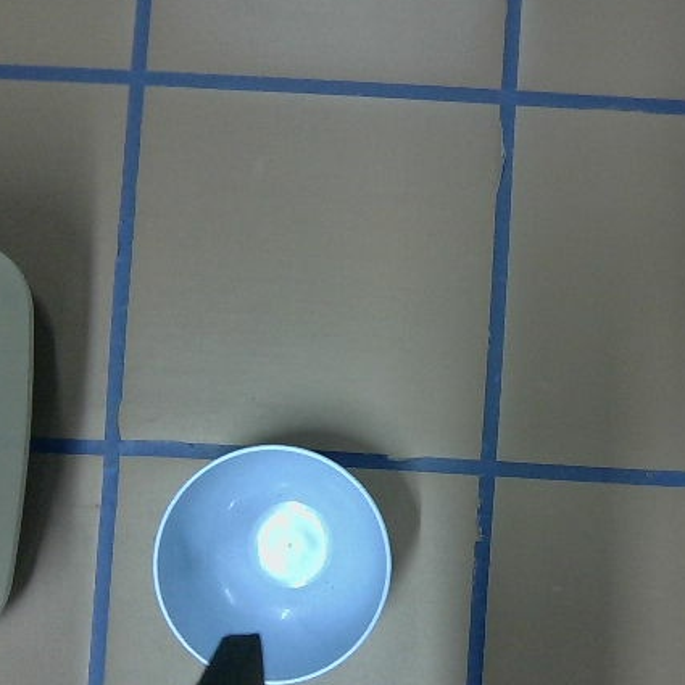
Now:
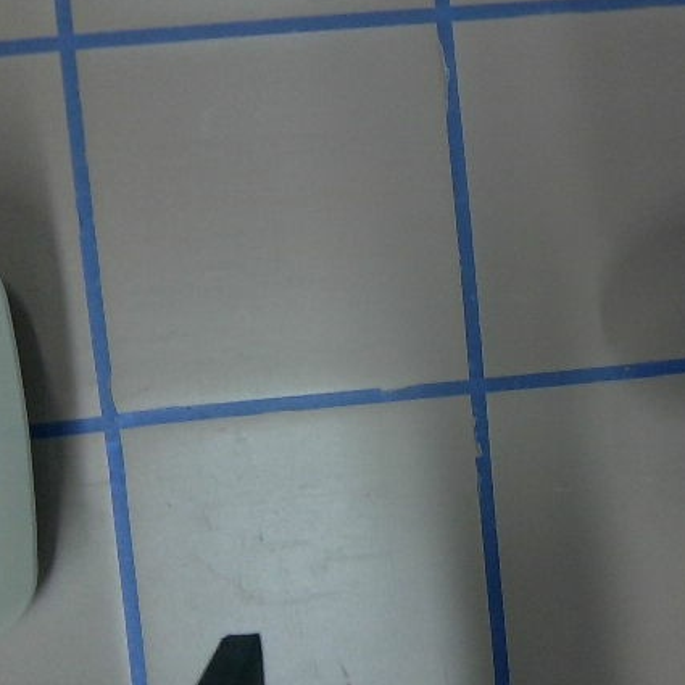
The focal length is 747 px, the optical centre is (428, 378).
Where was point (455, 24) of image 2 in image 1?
[518, 108]
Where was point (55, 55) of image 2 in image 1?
[124, 88]
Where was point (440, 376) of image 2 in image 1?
[451, 452]
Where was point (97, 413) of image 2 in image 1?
[100, 436]
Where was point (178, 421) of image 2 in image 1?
[178, 456]
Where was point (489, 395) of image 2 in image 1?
[498, 479]
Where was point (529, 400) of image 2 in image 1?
[537, 491]
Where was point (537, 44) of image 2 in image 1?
[597, 134]
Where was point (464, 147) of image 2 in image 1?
[508, 226]
